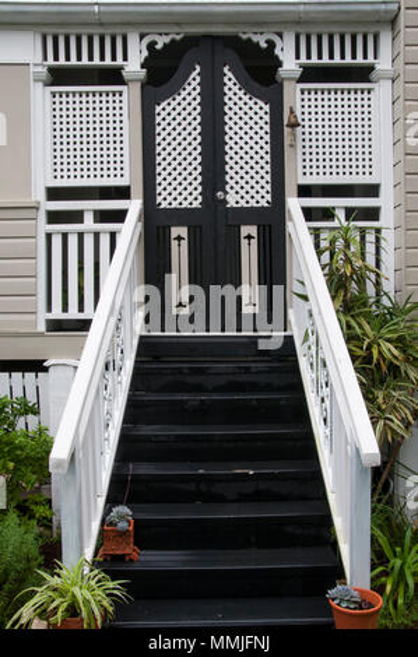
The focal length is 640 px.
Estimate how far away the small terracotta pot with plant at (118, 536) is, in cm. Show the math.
Opposite edges: (125, 505), (126, 561)
True size ≈ 30.0 cm
Size in pixels = sqrt((126 - 125)^2 + (561 - 505)^2) = 56 px
Depth = focal length * true size / size in pixels = 640 * 30.0 / 56 = 342.9 cm
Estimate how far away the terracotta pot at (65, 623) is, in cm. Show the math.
Opposite edges: (52, 626), (84, 625)
True size ≈ 14.0 cm
Size in pixels = sqrt((84 - 52)^2 + (626 - 625)^2) = 32 px
Depth = focal length * true size / size in pixels = 640 * 14.0 / 32 = 280.0 cm
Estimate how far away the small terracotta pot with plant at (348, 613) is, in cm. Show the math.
Opposite edges: (328, 601), (383, 601)
True size ≈ 24.8 cm
Size in pixels = 383 - 328 = 55 px
Depth = focal length * true size / size in pixels = 640 * 24.8 / 55 = 288.6 cm
